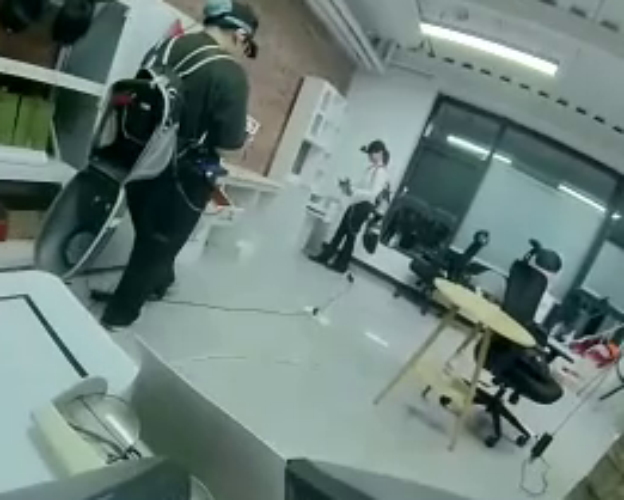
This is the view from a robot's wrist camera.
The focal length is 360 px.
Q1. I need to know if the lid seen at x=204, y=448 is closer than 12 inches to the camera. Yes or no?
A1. Yes

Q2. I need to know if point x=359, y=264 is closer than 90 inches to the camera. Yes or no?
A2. No

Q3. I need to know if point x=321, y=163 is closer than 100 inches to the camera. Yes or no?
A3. No

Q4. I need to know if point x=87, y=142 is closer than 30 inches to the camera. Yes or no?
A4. No

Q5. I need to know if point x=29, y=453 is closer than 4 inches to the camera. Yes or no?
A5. No

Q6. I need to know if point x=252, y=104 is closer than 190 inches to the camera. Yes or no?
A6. Yes

